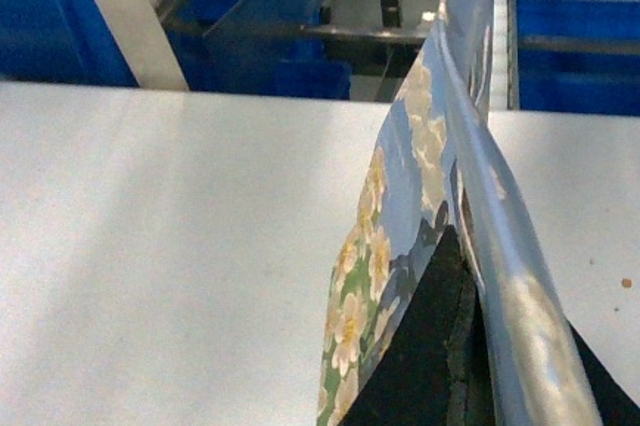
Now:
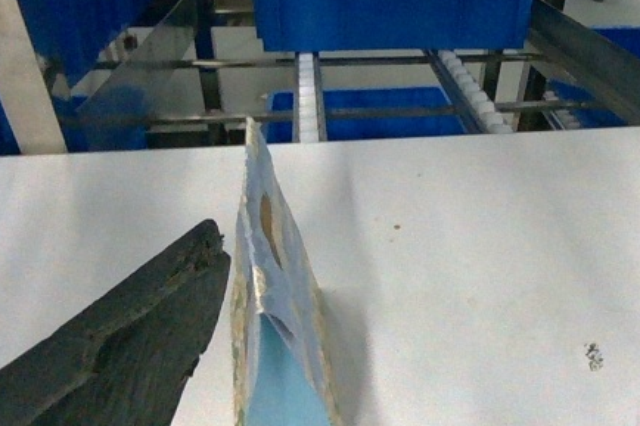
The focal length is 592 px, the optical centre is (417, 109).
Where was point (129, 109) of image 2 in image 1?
[284, 21]
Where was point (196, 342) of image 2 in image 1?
on the gripper
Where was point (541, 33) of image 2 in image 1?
out of view
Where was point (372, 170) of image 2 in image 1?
[593, 170]
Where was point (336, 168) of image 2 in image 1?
[538, 160]
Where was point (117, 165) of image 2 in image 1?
[241, 118]
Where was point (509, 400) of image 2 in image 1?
out of view
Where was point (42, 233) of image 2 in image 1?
[139, 209]
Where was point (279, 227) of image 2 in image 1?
hidden
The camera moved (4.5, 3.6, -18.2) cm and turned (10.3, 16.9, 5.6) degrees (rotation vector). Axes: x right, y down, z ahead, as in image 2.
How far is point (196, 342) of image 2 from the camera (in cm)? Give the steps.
Same point in image 1: it moves with the camera, so can't triangulate
Depth ≈ 9.1 cm
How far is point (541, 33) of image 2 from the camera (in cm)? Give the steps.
Same point in image 1: out of view, so can't triangulate
Depth ≈ 110.1 cm
